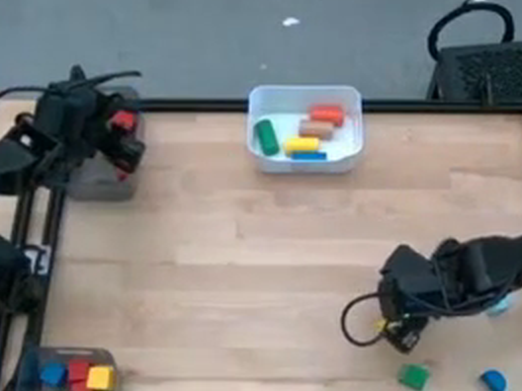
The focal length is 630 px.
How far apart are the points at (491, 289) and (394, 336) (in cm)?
19.6
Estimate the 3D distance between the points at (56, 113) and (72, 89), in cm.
4.3
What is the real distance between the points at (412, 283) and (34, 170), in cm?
51.5
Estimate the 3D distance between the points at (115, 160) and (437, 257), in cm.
52.3
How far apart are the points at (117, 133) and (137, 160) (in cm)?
5.4
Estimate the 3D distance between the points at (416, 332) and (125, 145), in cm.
52.3
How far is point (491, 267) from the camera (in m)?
0.742
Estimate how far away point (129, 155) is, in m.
0.989
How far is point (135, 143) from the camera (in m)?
0.987
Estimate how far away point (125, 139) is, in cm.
98.6
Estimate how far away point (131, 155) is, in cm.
98.8
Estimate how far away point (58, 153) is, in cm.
86.4
